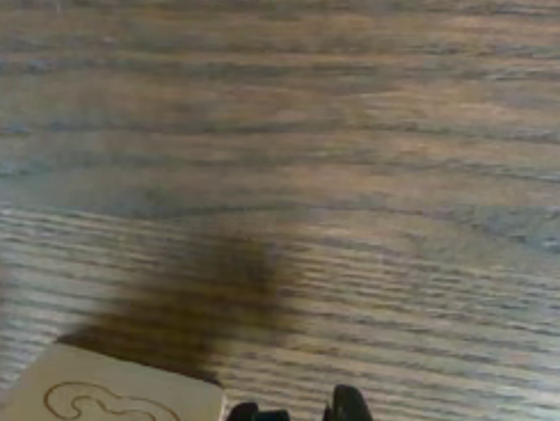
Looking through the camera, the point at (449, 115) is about 0.103 m away.
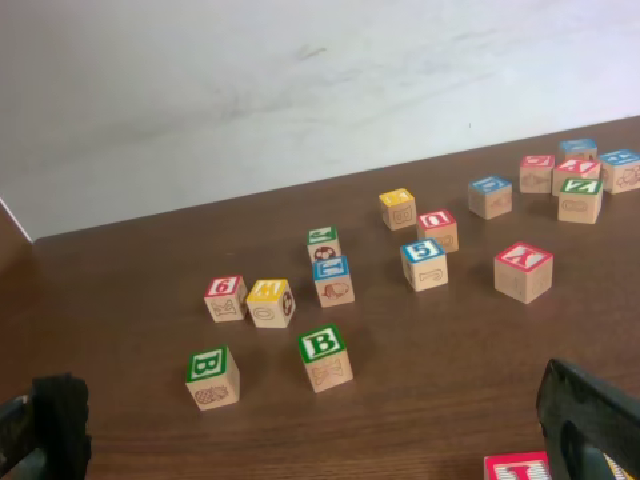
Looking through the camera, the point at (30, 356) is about 0.417 m away.
